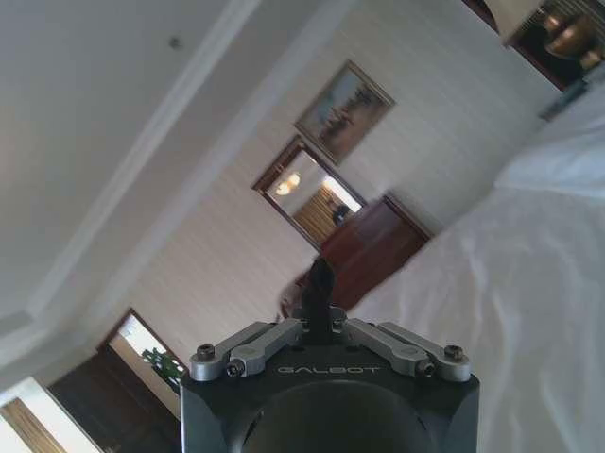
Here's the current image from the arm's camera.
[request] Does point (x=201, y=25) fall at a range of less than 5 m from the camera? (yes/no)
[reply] yes
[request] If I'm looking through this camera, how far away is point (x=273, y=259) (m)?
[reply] 3.97 m
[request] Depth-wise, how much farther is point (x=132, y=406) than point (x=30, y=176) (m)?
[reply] 2.29 m
